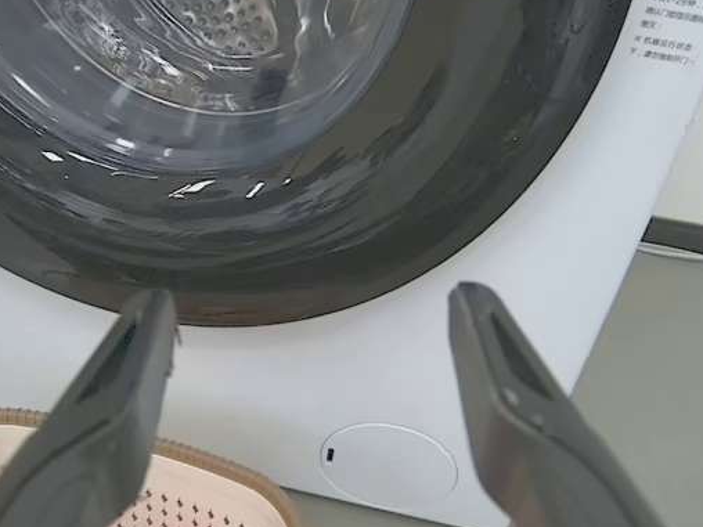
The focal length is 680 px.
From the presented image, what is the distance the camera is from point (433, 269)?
0.441 m

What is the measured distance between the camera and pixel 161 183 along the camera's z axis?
44.3 cm

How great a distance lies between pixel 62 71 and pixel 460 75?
263 millimetres

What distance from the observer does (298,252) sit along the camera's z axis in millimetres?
448

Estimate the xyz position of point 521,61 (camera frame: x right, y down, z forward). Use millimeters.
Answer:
(88, -106, 359)

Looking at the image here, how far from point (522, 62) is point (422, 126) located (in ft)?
0.208

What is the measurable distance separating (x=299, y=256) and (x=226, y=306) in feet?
0.233

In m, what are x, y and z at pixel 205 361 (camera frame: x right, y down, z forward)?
(-0.122, 0.081, 0.558)

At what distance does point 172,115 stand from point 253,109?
0.057m

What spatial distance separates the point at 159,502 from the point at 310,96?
0.301 meters

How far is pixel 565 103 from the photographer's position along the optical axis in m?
0.367

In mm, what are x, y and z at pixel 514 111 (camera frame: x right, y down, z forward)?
(88, -84, 374)

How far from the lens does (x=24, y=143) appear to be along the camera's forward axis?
44.0 cm

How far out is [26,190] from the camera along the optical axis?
44.9 centimetres

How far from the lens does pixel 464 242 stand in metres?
0.428

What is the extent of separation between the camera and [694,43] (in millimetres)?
360

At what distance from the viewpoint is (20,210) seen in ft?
1.490

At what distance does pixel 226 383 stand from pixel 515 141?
12.60 inches
